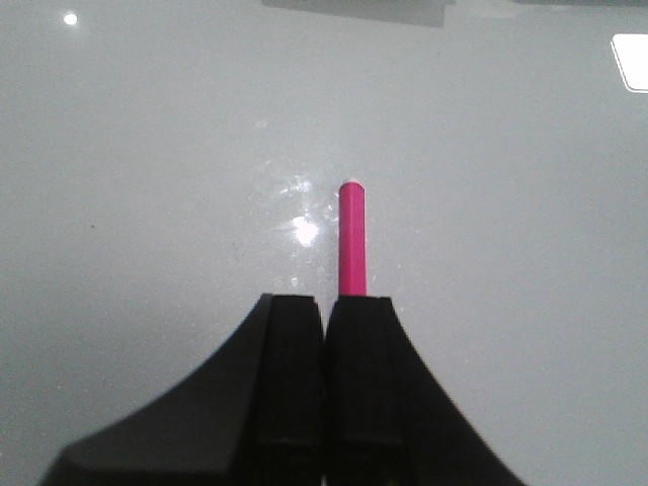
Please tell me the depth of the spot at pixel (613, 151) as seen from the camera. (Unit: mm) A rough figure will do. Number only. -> 330
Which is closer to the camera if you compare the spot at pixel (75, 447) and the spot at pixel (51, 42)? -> spot at pixel (75, 447)
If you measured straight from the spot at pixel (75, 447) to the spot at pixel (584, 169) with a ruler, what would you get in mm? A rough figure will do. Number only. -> 333
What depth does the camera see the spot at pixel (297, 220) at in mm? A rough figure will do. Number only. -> 305
